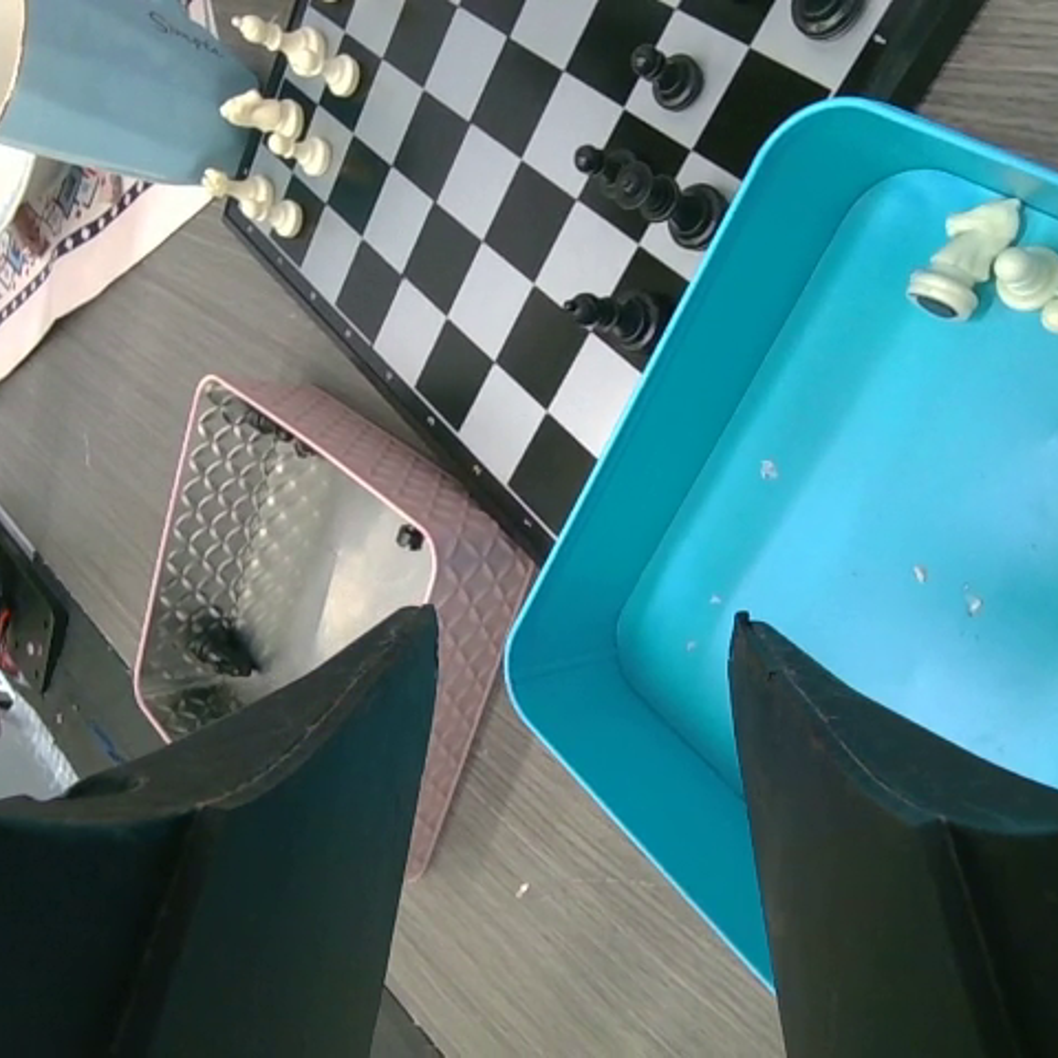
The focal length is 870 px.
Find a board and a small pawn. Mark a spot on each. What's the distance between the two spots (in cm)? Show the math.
Board: pixel (448, 241), depth ≈ 32.5 cm
Small pawn: pixel (1030, 274), depth ≈ 20.6 cm
Gap across the image ≈ 16.7 cm
Depth gap = 32.5 - 20.6 = 11.9 cm
Distance = sqrt(gap across the image^2 + depth gap^2) = sqrt(16.7^2 + 11.9^2) = 20.5 cm
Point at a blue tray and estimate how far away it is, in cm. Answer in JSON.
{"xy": [1037, 549], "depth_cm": 21.8}
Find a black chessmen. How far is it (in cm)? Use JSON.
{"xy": [677, 82], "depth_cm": 25.2}
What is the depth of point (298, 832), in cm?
7.9
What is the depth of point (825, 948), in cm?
8.8
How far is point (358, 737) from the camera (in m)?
0.10
